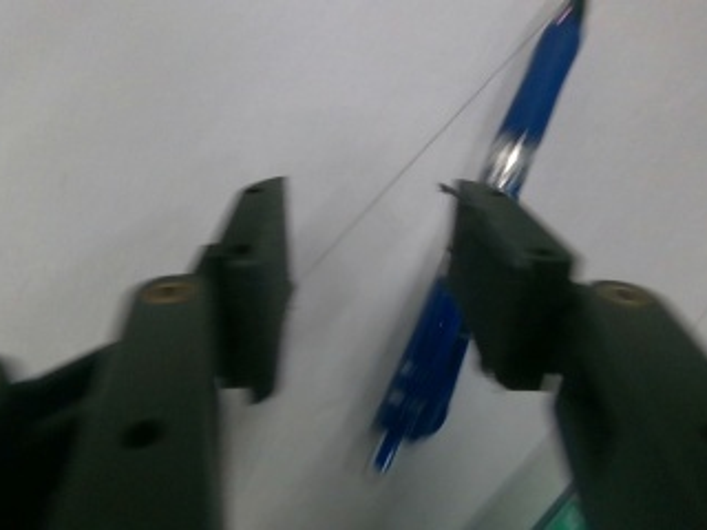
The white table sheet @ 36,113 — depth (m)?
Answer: Roughly 0.123 m
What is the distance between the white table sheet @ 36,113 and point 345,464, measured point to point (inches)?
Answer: Roughly 4.8 in
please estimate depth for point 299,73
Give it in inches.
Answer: Roughly 5.3 in
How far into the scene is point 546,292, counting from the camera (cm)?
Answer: Roughly 7.9 cm
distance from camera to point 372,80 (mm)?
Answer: Roughly 136 mm
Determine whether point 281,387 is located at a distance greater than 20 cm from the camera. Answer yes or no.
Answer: No
